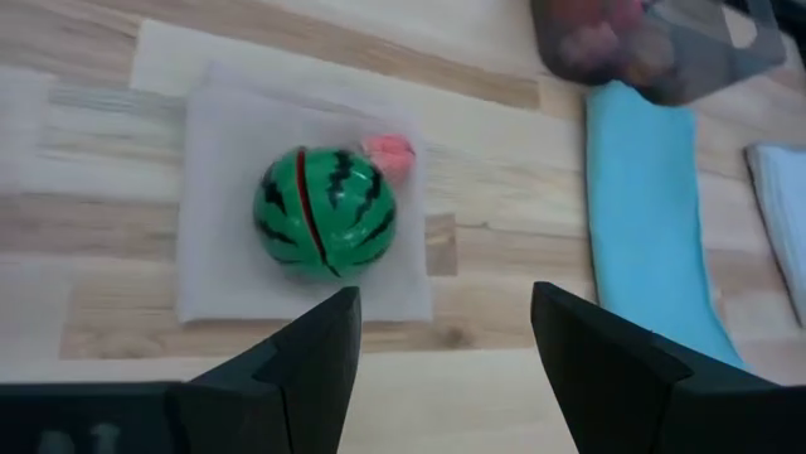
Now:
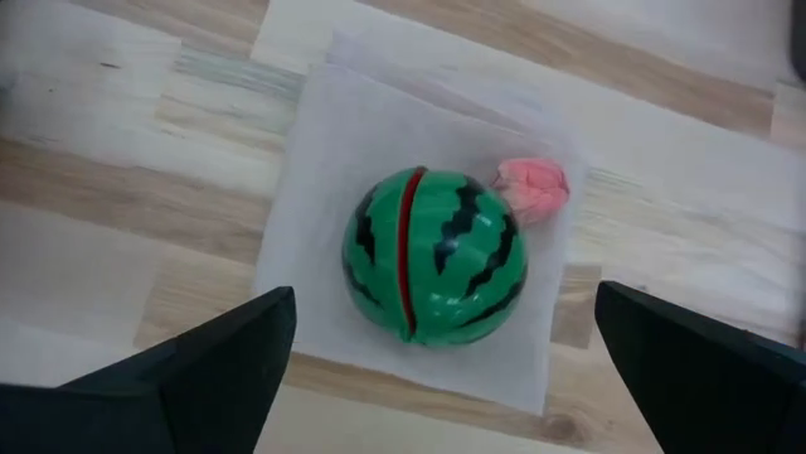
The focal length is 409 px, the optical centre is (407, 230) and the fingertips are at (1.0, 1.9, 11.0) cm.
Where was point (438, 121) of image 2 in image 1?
[307, 118]
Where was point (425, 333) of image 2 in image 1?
[333, 259]
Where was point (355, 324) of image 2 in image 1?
[272, 280]
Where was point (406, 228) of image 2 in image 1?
[303, 183]
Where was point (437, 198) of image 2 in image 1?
[321, 164]
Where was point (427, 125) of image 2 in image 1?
[299, 122]
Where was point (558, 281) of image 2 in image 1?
[423, 229]
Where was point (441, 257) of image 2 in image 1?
[333, 198]
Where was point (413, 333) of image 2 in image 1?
[324, 260]
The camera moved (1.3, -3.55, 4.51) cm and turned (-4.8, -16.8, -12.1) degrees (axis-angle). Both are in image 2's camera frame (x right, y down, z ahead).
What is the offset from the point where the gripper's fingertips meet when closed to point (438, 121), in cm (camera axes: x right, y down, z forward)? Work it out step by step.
Match in image 1: (307, 118)
Lens distortion: small
Without the rotation = (307, 118) rotated by (4.8, 16.8, 12.1) degrees = (456, 77)
Disparity in y = 77 - 121 = -44 px
Pixels from centre = 77 - 230 = -153 px
Depth = (focal length * move down - pixels from centre * move ahead) / disparity = (409 * (-3.55) - (-153) * 4.51) / (-44) = (-1451.95 - (-690.03)) / (-44) = -761.92 / (-44) = 17.3 cm
Right of the camera = (x - centre x) * depth / focal length = (438 - 407) * 17.3 / 409 = 1.3 cm
Down from the camera = (y - centre y) * depth / focal length = (121 - 230) * 17.3 / 409 = -4.6 cm
From the fingertips = (right, down, depth) - fingertips = (1.3, -4.6, 17.3) - (1.0, 1.9, 11.0) = (0.3, -6.5, 6.3) cm
Between the fingers? no
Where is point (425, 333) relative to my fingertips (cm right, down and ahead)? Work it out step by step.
Match in image 1: (333, 259)
Lens distortion: small
Without the rotation = (333, 259) rotated by (4.8, 16.8, 12.1) degrees = (452, 221)
Disparity in y = 221 - 333 = -112 px
Pixels from centre = 221 - 230 = -9 px
Depth = (focal length * move down - pixels from centre * move ahead) / disparity = (409 * (-3.55) - (-9) * 4.51) / (-112) = (-1451.95 - (-40.59)) / (-112) = -1411.36 / (-112) = 12.6 cm
Right of the camera = (x - centre x) * depth / focal length = (425 - 407) * 12.6 / 409 = 0.6 cm
Down from the camera = (y - centre y) * depth / focal length = (333 - 230) * 12.6 / 409 = 3.2 cm
From the fingertips = (right, down, depth) - fingertips = (0.6, 3.2, 12.6) - (1.0, 1.9, 11.0) = (-0.4, 1.3, 1.6) cm
Between the fingers? maybe
